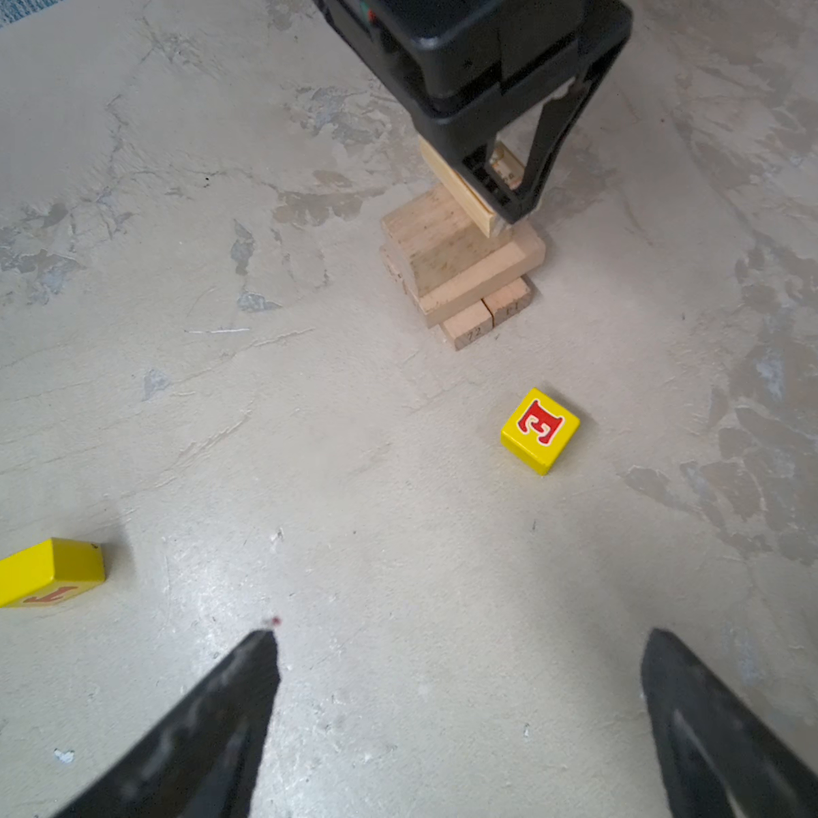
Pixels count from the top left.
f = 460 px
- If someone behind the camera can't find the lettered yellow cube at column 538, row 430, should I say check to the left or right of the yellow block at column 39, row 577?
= right
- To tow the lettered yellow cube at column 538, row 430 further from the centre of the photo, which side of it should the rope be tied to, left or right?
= right
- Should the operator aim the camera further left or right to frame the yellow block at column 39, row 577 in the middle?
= left
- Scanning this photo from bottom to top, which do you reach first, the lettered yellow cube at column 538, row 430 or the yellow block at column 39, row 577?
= the yellow block
